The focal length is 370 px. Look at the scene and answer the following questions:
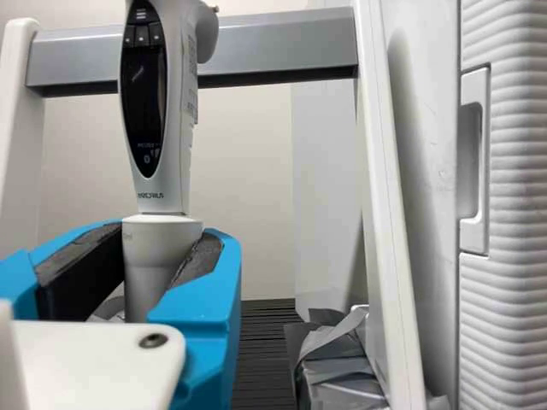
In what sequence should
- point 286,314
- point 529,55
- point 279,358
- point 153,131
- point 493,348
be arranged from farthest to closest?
1. point 286,314
2. point 279,358
3. point 493,348
4. point 529,55
5. point 153,131

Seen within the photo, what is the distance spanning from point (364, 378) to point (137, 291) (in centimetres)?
20.0

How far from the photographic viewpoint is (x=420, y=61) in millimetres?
266

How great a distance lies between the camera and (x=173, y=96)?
4.69 inches

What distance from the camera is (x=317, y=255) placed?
46.8cm

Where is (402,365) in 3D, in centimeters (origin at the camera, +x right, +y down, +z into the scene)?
(7.8, 9.6, 22.6)

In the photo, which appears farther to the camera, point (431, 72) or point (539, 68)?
point (431, 72)

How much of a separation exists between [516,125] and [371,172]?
8.1 centimetres

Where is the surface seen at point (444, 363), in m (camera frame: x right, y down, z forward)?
(0.120, 0.110, 0.263)

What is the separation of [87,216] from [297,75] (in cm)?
76.3

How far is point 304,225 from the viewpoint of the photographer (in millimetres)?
525

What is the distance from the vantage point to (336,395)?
0.251 metres

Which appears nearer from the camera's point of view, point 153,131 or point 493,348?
point 153,131

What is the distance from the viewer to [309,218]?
1.621ft

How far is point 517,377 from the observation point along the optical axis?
0.218m

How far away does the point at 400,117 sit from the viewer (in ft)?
0.960

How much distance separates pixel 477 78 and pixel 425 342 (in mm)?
186

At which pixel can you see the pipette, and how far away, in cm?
(158, 128), 12.0 cm
